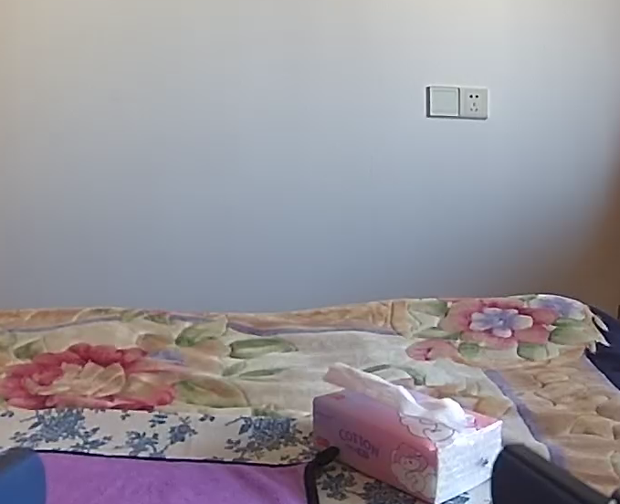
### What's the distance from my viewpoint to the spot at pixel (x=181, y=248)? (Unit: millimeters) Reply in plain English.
Its depth is about 1899 millimeters.

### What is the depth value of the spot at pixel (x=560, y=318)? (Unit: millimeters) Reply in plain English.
That's 1080 millimeters.

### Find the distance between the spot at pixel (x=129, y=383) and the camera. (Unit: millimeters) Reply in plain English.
Close to 873 millimeters.

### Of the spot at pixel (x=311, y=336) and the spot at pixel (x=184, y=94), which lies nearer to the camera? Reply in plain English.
The spot at pixel (x=311, y=336) is closer.

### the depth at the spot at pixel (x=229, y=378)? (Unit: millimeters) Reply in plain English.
I'd estimate 902 millimeters.

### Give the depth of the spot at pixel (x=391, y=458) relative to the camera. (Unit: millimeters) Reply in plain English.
Roughly 554 millimeters from the viewpoint.

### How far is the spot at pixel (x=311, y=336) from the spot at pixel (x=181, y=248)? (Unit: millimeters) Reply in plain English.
Estimated: 937 millimeters.

